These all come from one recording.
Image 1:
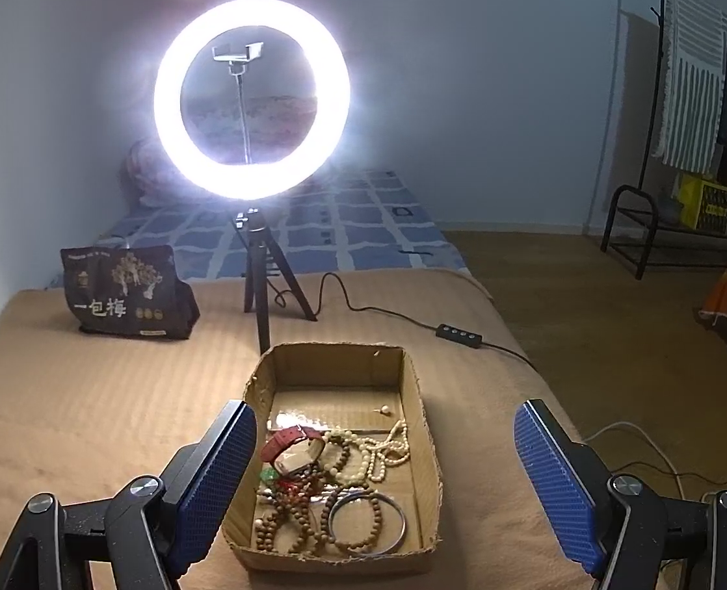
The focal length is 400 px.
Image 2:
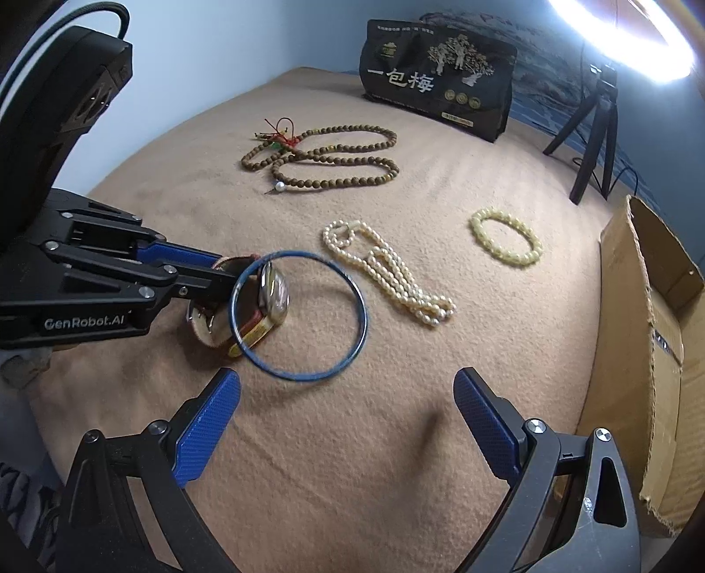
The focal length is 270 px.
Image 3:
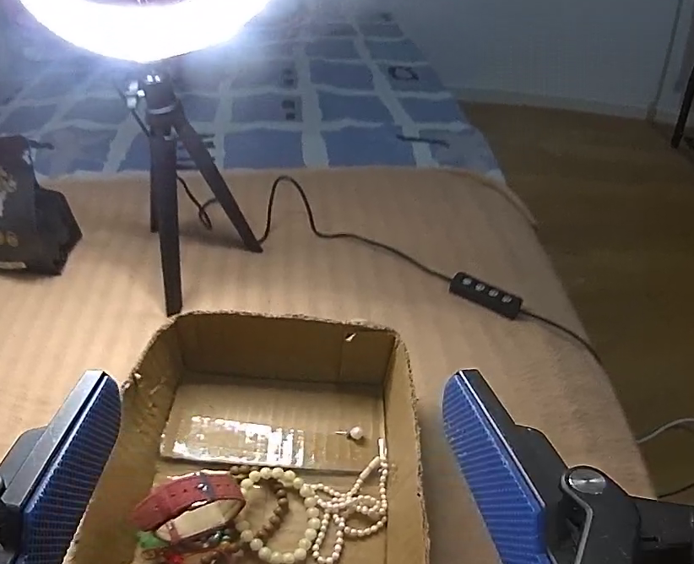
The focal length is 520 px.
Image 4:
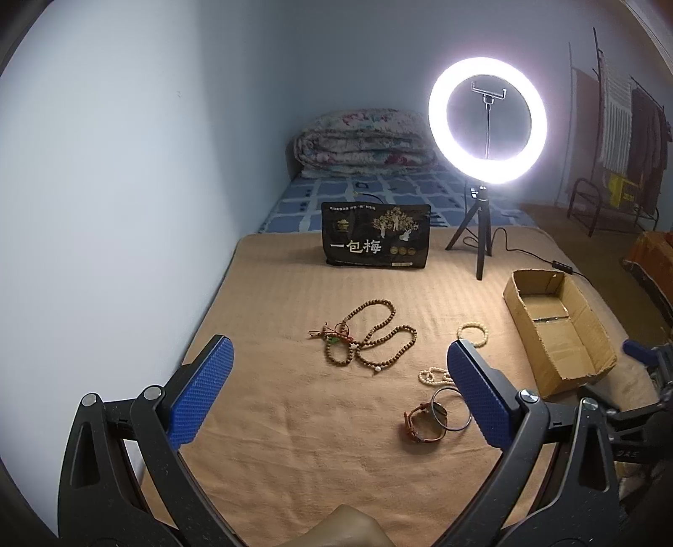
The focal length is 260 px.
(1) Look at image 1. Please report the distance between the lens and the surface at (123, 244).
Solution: 36.9 inches
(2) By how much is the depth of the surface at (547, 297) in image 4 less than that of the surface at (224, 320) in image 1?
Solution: 7.6 inches
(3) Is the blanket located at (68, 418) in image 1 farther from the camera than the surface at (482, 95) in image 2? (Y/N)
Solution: Y
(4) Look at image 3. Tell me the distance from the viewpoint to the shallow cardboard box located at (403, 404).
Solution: 12.6 inches
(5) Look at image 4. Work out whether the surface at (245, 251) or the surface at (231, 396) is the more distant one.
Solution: the surface at (245, 251)
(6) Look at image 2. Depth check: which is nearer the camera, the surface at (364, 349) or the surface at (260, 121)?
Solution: the surface at (364, 349)
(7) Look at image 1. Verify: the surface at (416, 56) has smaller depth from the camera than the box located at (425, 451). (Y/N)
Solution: N
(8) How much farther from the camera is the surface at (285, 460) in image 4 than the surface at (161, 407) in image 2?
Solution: 5.6 inches
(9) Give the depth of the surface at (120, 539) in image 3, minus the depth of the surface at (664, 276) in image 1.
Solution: -50.2 inches
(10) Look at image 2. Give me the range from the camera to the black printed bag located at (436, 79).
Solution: 10.8 inches
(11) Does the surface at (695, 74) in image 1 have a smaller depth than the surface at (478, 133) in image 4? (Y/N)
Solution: N
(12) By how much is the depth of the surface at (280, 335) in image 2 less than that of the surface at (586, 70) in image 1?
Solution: 55.0 inches
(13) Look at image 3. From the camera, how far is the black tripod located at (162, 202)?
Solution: 16.1 inches
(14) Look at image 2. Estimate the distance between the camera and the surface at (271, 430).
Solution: 4.3 inches
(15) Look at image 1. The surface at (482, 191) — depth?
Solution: 72.6 inches
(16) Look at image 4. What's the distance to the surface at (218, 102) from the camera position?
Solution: 20.0 inches
